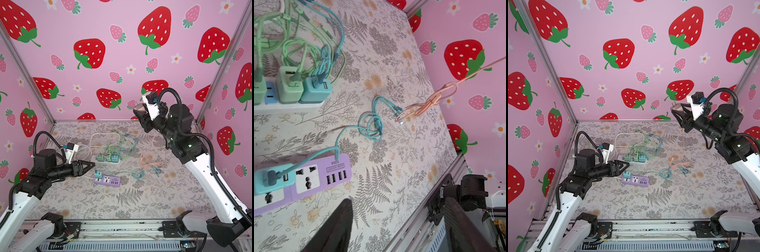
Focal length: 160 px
How far is the purple power strip at (315, 182) beyond where the jaws currently end, along the gripper axis? Answer in a sentence.

To be level with the purple power strip at (315, 182), the gripper must still advance 11.8 centimeters.

L/R offset to the purple power strip at (315, 182) from the tips? Answer in a sentence.

The lateral shift required before the jaws line up with the purple power strip at (315, 182) is 13.4 centimeters to the left.

